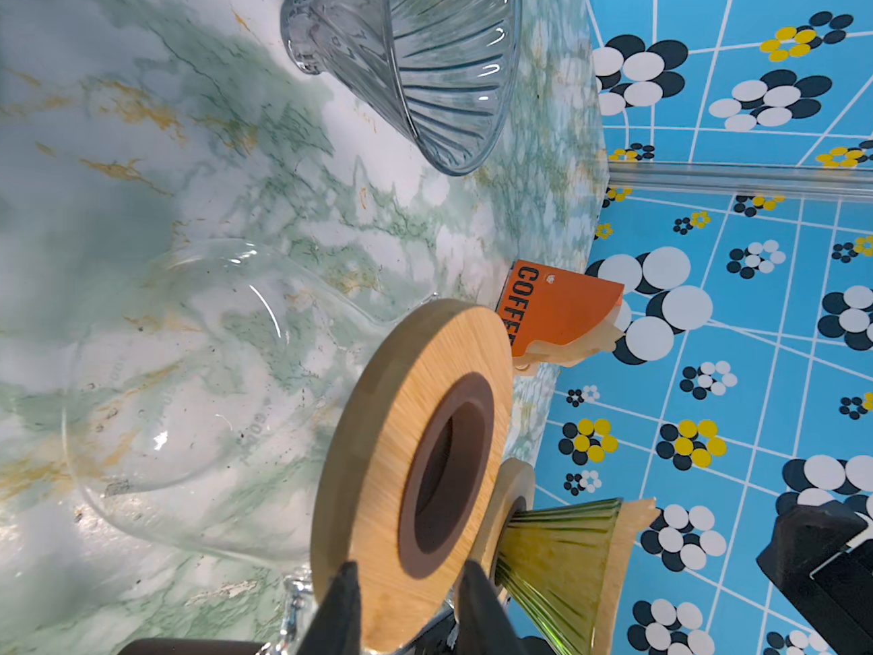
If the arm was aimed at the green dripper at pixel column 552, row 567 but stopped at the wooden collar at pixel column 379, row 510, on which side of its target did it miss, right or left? left
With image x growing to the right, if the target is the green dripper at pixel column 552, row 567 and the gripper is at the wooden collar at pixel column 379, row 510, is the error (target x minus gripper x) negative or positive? positive
